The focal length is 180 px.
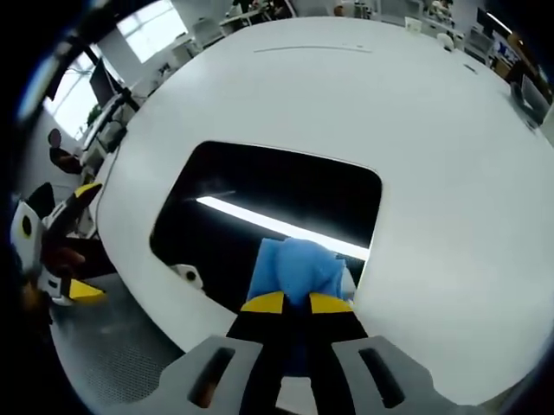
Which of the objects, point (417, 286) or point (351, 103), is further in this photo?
point (351, 103)

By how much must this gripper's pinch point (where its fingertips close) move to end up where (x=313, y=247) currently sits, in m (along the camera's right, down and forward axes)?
(0.006, -0.032, -0.011)

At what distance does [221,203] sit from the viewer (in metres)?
0.169

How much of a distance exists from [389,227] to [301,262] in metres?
0.079

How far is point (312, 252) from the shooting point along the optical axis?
114mm

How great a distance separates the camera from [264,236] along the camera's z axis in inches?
5.81

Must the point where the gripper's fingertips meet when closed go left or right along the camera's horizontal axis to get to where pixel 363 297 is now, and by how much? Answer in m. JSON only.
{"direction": "right", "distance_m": 0.046}

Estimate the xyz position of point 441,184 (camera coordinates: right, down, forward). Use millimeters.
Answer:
(153, -27, 133)

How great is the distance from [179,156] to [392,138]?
0.907 ft

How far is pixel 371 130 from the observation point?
0.170 m

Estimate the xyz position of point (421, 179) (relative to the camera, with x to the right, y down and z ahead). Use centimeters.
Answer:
(12.9, -3.1, 14.0)

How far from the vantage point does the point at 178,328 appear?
136 millimetres

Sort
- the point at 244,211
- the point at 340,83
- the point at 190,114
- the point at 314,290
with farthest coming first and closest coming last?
1. the point at 190,114
2. the point at 340,83
3. the point at 244,211
4. the point at 314,290

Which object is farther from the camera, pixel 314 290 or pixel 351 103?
pixel 351 103

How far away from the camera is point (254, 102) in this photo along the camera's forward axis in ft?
0.752

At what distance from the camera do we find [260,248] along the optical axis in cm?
13.2

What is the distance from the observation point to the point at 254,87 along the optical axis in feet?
0.818

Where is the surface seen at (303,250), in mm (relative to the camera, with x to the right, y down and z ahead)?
(10, 25, 114)

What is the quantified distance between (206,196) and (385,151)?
0.189 metres

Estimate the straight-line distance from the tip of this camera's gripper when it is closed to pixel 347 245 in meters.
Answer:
0.045

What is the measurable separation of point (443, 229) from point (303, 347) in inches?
5.91

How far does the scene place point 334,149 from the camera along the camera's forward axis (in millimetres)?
170

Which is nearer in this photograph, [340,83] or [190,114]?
[340,83]

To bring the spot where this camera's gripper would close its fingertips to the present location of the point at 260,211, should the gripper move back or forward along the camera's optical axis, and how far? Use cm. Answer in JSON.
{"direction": "forward", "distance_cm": 2.9}

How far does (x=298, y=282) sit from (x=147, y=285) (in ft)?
0.635

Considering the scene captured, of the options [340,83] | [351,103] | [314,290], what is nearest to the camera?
[314,290]

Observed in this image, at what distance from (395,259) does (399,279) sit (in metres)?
0.017
